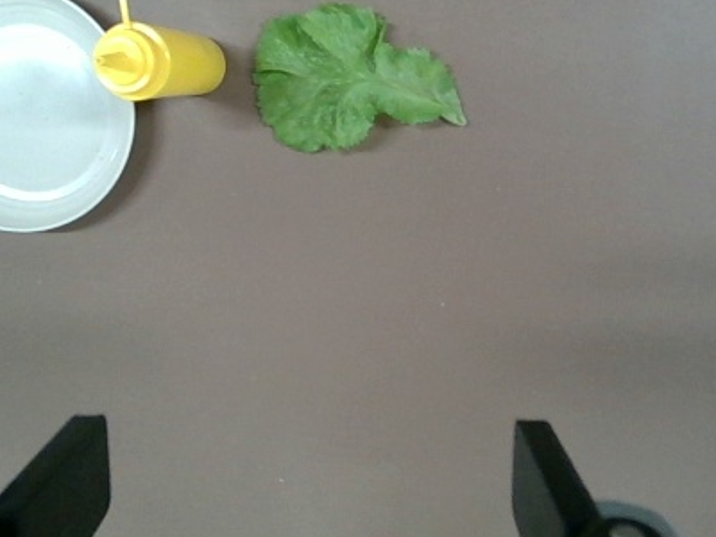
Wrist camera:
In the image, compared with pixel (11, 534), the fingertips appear higher.
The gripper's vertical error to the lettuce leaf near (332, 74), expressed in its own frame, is 4 inches up.
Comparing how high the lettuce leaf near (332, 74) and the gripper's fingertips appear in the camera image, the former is higher.
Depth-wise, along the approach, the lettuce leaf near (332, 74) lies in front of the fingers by 16 inches.
